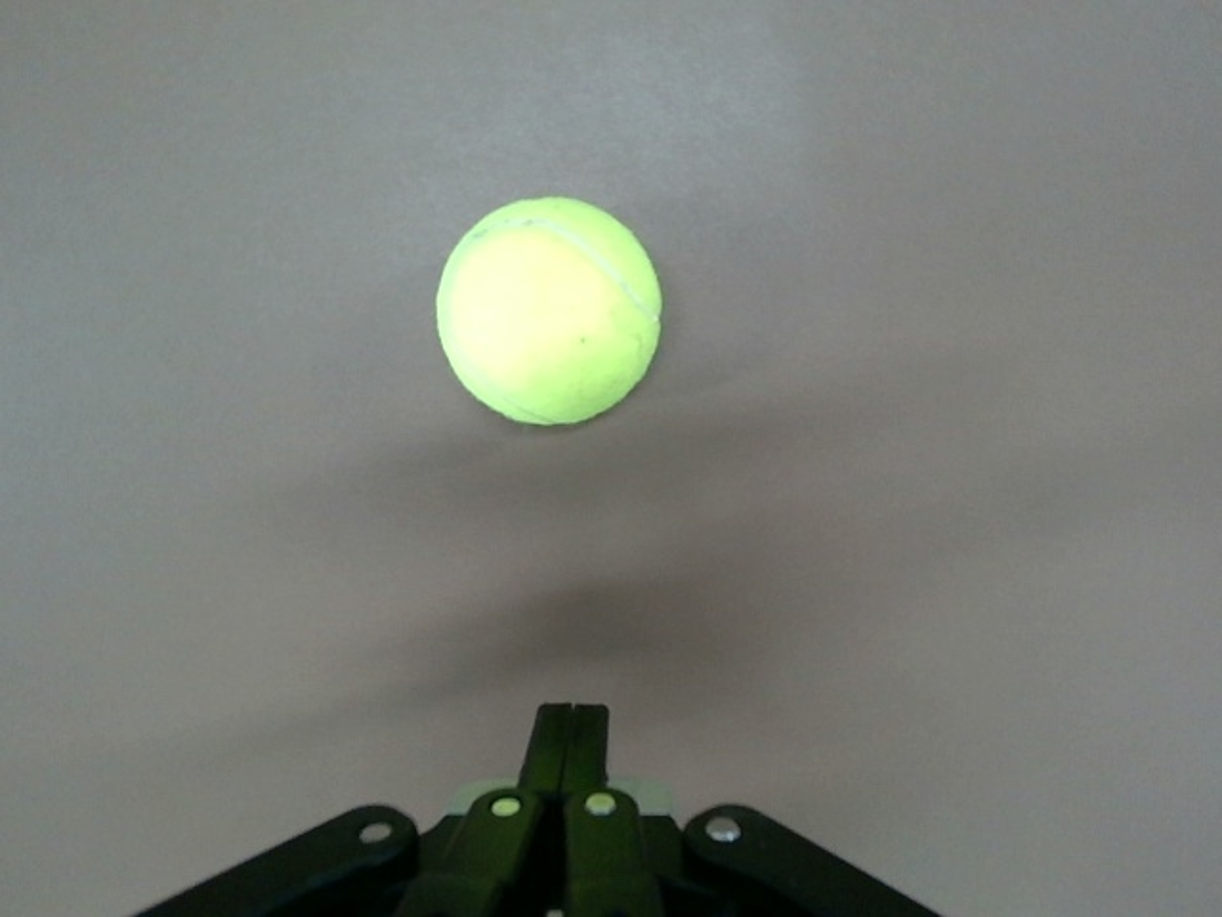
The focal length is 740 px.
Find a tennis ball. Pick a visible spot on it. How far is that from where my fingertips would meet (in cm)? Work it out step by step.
Where the fingertips would meet: at (570, 746), depth ≈ 16.4 cm
Tennis ball: at (548, 297), depth ≈ 19.5 cm
Ahead = object depth - fingertip depth = 19.5 - 16.4 = 3.1 cm
Right of the fingertips ≈ -0.8 cm
Down from the fingertips ≈ -10.7 cm
Total distance = √(ahead² + right² + down²) = √(3.1² + (-0.8)² + (-10.7)²) = 11.2 cm
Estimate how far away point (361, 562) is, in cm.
26.7
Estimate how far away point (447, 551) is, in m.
0.267
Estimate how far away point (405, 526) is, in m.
0.264
